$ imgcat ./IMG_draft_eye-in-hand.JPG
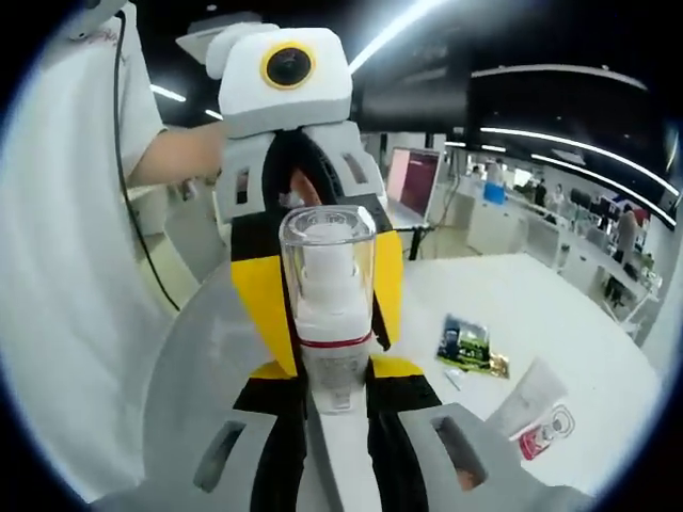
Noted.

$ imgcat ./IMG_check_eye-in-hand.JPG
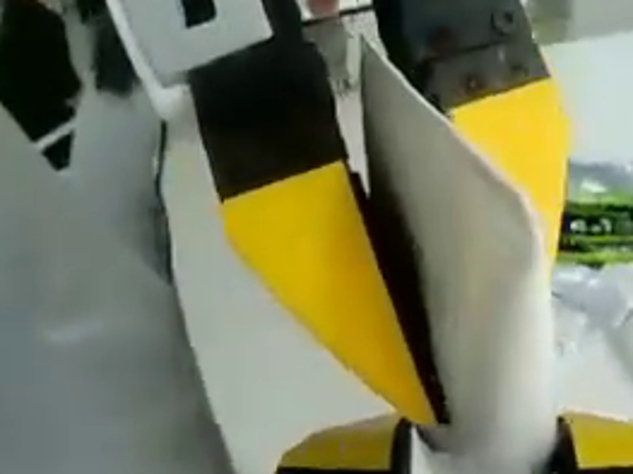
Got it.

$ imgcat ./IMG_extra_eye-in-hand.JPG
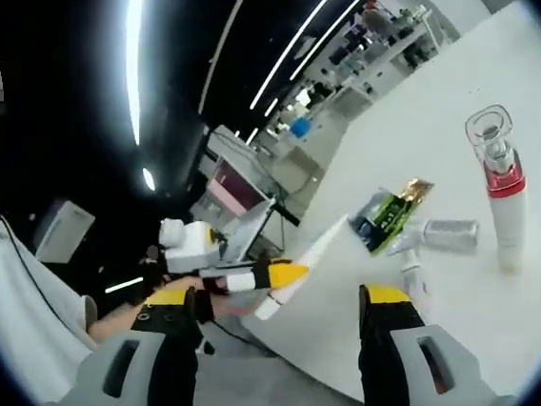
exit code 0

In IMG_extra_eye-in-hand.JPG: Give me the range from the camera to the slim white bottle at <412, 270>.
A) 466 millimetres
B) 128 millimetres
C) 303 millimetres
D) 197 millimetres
D)
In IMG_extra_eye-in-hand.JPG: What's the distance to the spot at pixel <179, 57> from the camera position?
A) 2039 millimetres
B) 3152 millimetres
A)
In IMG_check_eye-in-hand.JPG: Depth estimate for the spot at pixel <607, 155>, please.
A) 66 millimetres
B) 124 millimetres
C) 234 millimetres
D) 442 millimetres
D)
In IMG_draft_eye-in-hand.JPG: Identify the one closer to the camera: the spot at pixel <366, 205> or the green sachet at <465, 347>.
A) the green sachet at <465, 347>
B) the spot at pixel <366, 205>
B)
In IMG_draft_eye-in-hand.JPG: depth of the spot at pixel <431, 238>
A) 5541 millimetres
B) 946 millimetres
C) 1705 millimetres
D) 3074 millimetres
D)
